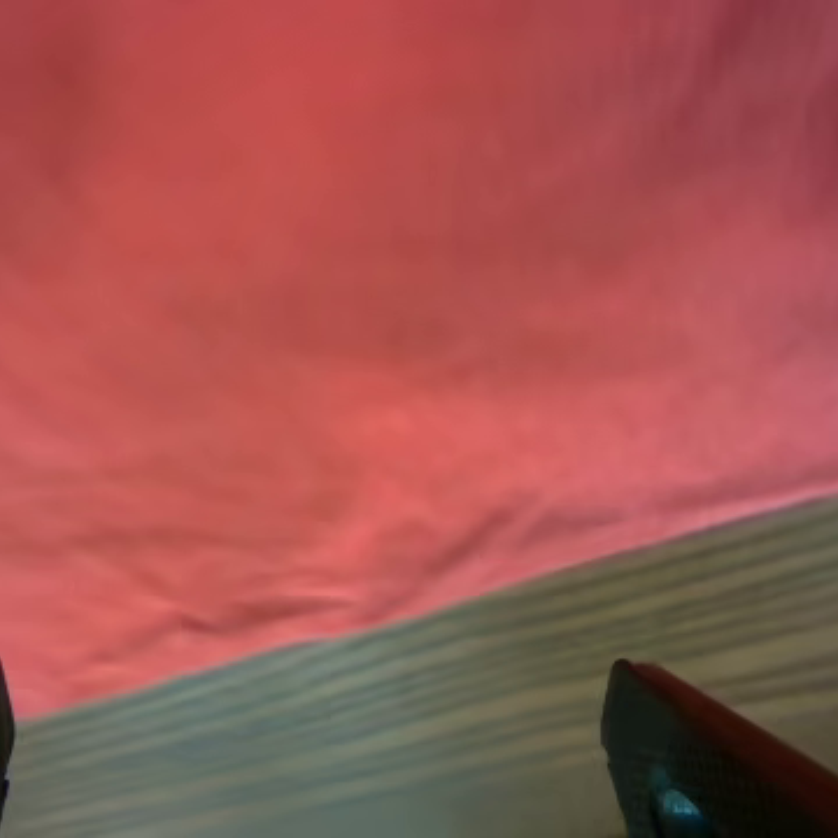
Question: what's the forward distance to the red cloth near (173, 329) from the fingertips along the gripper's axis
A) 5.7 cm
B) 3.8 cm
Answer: A

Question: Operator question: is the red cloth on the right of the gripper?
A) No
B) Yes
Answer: A

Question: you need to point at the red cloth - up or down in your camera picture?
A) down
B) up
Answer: B

